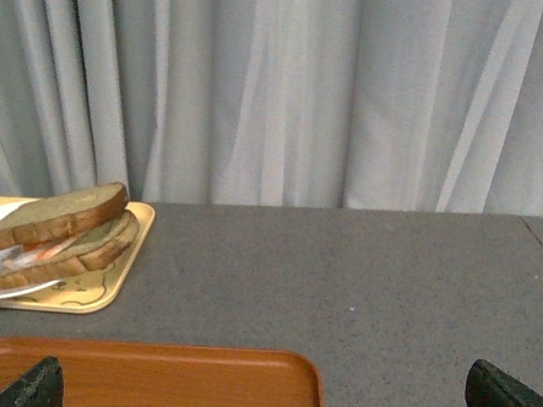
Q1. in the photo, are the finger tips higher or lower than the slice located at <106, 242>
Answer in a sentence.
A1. The finger tips are lower in the photo.

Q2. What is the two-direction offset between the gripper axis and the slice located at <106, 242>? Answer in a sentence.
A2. The sideways and vertical offset from the gripper's axis to the slice located at <106, 242> is 124 mm to the left and 150 mm down.

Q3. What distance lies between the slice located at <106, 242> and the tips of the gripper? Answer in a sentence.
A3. The slice located at <106, 242> sits 396 mm from the gripper's fingertips.

